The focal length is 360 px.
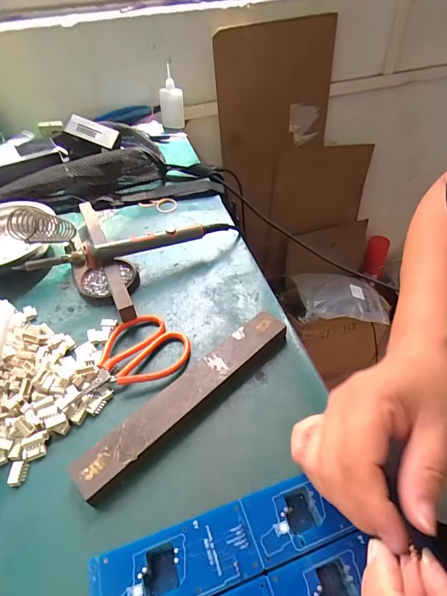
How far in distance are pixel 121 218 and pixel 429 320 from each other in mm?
411

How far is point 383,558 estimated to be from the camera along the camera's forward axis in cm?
14.7

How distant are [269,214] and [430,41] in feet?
1.530

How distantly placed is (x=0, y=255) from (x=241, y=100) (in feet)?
2.102

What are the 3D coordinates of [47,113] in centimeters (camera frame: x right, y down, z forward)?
(-32.7, -34.2, 66.3)

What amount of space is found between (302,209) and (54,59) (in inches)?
23.54

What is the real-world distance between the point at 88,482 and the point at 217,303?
206 millimetres

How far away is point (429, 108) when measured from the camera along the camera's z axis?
858 millimetres

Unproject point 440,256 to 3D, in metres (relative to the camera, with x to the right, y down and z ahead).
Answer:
(0.174, -0.034, 0.288)

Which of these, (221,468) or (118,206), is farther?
(118,206)

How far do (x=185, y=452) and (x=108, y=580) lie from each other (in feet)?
0.289

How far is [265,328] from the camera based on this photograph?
34.1 cm

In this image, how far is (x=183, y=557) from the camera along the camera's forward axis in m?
0.213

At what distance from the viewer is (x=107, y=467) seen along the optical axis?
25.7cm

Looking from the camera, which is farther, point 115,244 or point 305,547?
point 115,244

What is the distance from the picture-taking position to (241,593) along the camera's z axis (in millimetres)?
200

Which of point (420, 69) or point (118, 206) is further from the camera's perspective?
point (420, 69)

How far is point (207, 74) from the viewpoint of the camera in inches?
29.25

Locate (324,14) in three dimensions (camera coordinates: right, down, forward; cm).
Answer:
(19.1, -53.4, 67.5)

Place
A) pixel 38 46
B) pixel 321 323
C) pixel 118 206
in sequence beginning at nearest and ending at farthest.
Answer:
1. pixel 118 206
2. pixel 38 46
3. pixel 321 323

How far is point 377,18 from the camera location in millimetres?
723

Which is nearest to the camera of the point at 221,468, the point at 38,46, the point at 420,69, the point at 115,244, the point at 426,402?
the point at 426,402

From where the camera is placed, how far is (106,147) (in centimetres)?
53.5
